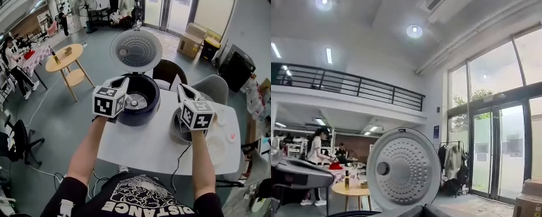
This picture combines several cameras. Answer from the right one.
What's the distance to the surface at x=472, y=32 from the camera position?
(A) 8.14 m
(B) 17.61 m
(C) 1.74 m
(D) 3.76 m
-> D
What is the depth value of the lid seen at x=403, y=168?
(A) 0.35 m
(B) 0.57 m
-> A
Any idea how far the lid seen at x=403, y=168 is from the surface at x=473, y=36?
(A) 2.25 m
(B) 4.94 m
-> B
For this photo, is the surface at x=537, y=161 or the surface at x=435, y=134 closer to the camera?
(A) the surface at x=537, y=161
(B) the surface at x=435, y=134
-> A
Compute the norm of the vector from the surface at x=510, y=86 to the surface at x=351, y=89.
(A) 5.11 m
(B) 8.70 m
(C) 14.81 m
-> A
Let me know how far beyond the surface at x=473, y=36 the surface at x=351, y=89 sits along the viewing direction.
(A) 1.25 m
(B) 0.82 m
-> B
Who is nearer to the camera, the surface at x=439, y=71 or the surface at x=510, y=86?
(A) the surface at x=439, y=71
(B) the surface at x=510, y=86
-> B
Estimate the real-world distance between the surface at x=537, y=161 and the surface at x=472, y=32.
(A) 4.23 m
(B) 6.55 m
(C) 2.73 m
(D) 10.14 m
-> A
